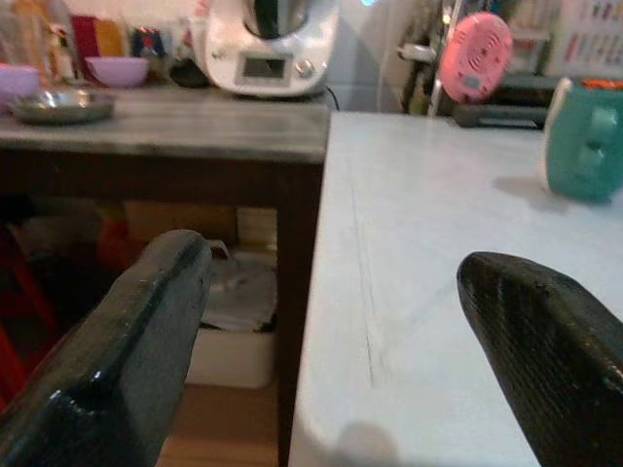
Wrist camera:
distance from camera to the surface at <313, 449>? Report lengths in centimeters.
=> 13.1 cm
How far into the scene is the surface at <326, 201>, counting from the camera? Report lengths in centimeters.
=> 34.1 cm
what depth is the surface at <20, 97> at
Report lengths in centimeters.
=> 63.8 cm
